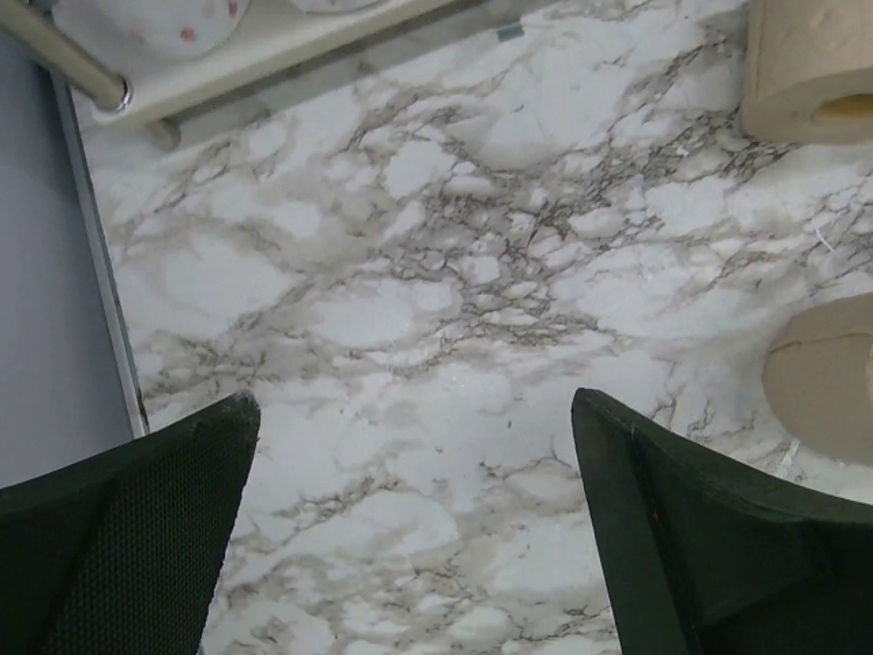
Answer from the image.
If this photo were rotated 180 degrees, would the roll at pixel x=808, y=94 end up right of centre?
A) no
B) yes
=> A
Measuring the roll at pixel x=808, y=94's sideways offset from the gripper along the camera's left-to-right axis, is it positive or negative?
A) negative
B) positive
=> B
